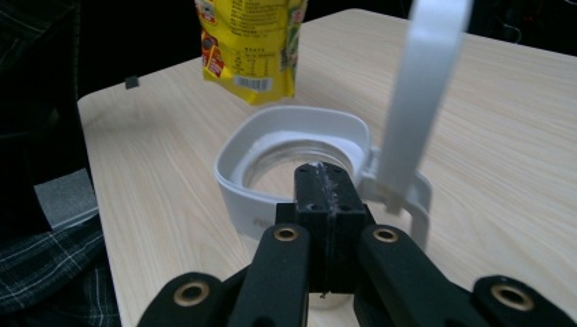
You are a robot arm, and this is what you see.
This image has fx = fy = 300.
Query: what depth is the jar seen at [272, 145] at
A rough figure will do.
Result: 19cm
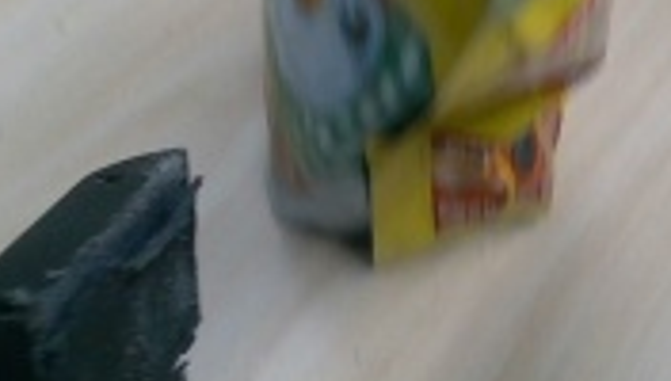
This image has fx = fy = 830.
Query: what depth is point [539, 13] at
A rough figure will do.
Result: 13cm
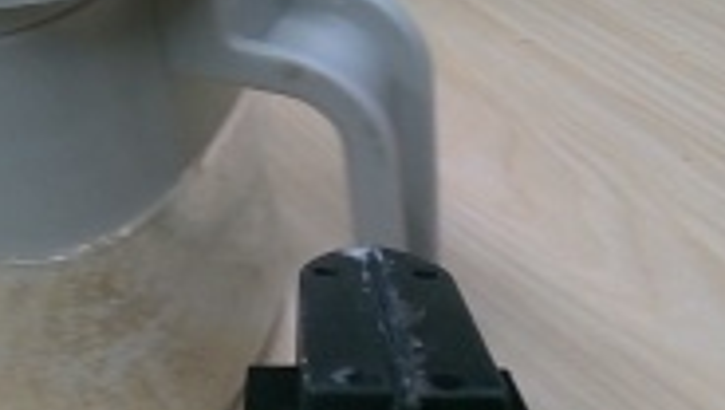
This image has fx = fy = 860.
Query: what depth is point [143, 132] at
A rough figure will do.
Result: 12cm
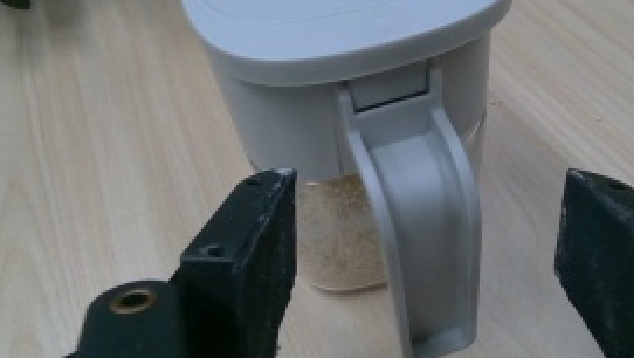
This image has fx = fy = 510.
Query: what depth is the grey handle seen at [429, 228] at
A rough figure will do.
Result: 12cm
